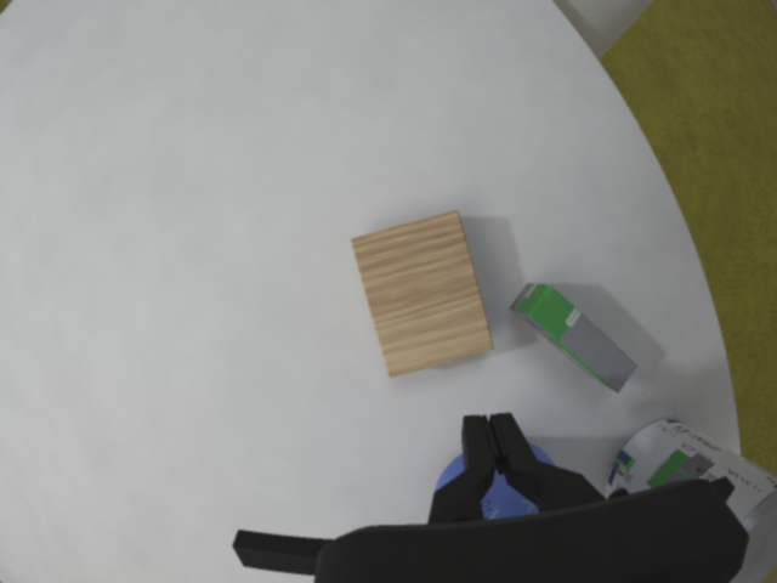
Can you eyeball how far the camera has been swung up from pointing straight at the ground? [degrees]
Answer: 4
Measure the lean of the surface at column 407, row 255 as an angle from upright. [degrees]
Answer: 90
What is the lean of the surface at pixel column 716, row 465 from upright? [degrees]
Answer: 0
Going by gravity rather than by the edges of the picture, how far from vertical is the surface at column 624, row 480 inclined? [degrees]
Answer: 0
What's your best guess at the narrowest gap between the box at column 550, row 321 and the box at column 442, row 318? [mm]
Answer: 17
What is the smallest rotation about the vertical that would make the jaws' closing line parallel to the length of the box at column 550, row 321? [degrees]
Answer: 38
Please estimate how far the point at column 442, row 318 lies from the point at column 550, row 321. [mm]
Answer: 48
